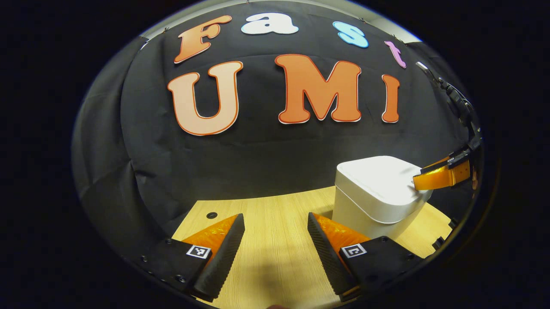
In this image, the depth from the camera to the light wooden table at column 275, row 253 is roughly 34.2 centimeters.
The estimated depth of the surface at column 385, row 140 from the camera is 53.1 centimeters.
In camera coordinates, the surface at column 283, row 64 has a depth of 37.2 centimeters.
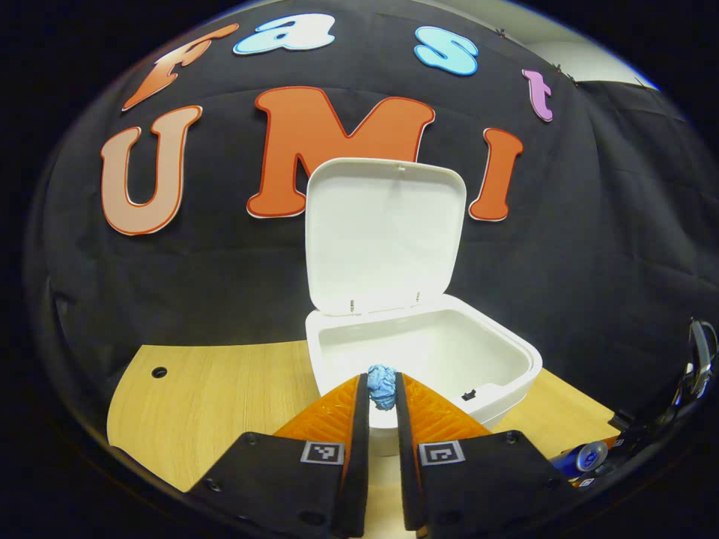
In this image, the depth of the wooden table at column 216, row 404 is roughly 38.7 centimeters.
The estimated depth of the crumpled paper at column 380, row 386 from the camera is 12.3 centimeters.
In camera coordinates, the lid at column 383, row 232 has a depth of 26.1 centimeters.
